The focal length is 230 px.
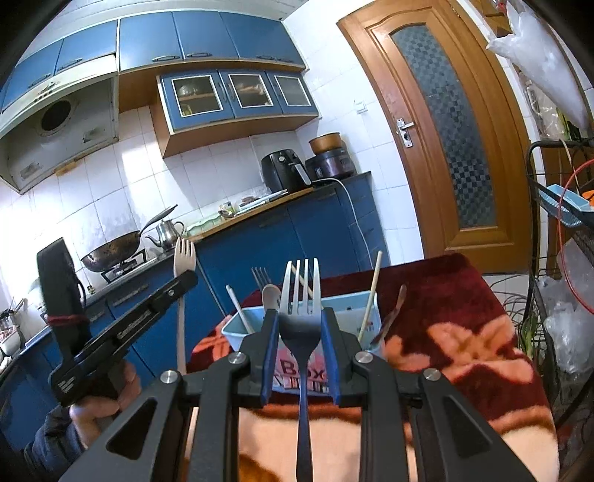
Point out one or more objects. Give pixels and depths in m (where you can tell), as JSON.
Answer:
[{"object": "blue box", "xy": [238, 330]}, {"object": "dark-handled fork", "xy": [300, 329], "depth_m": 0.119}]

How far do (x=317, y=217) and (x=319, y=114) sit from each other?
36.58 inches

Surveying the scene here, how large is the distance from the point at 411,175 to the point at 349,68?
0.854m

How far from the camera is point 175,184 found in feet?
3.732

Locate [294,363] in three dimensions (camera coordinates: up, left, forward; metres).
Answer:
(-0.118, 0.003, 0.234)

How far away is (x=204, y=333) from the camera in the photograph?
2.545ft

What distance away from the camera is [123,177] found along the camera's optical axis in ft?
3.049

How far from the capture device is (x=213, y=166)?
1.283m

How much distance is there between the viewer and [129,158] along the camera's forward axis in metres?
0.941

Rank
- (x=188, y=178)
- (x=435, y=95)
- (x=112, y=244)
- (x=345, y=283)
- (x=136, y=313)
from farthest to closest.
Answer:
(x=188, y=178) > (x=435, y=95) > (x=112, y=244) > (x=345, y=283) > (x=136, y=313)

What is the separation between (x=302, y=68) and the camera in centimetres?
125.9

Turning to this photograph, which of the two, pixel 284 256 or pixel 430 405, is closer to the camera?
pixel 430 405

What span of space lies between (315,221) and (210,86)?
3.210 ft

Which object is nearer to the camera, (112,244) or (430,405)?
(430,405)

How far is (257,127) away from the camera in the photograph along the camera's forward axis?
1301mm

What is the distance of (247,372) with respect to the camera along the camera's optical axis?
0.075 metres

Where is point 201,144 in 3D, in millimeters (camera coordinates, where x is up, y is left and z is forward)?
(690, 586, 1177)

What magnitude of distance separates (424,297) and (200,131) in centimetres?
120.3
